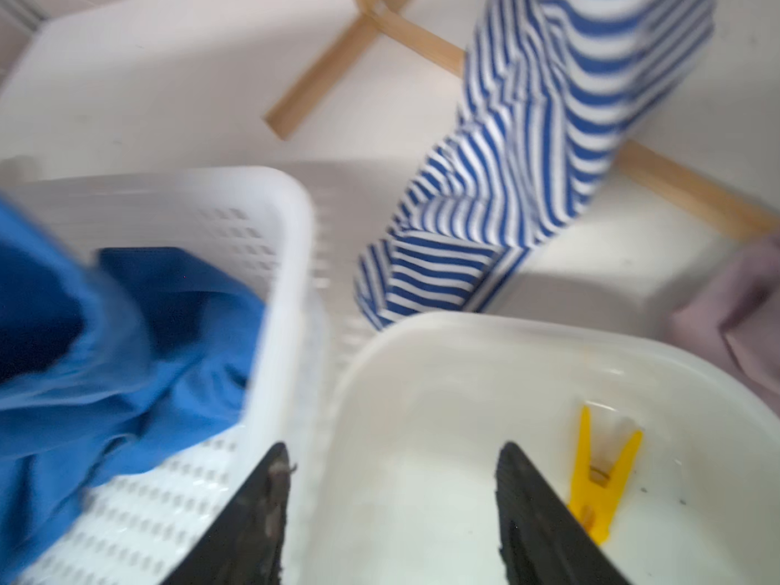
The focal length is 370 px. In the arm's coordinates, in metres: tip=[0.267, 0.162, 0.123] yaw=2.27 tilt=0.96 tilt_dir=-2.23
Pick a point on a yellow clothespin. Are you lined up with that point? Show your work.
Yellow clothespin: at (597, 489)
Where the gripper would land if lowered straight down: (453, 455)
Offset right in the image: about 0.063 m
Offset up in the image: about -0.012 m
Image right, in the arm's axes = (cos(yaw), sin(yaw)) = (cos(2.27), sin(2.27)) = (-0.644, 0.765)
Image up, in the arm's axes = (-sin(yaw), cos(yaw)) = (-0.765, -0.644)
Move = offset right * image right + offset up * image up = 0.063 * (-0.644, 0.765) + (-0.012) * (-0.765, -0.644) = (-0.031, 0.056) m
Goal = tip + move = (0.267, 0.162) + (-0.031, 0.056) = (0.236, 0.218) m
Distance to move = sqrt((-0.031)^2 + 0.056^2) = 0.064 m
Lined up (within 0.02 m)? 0.064 >= 0.02, so no
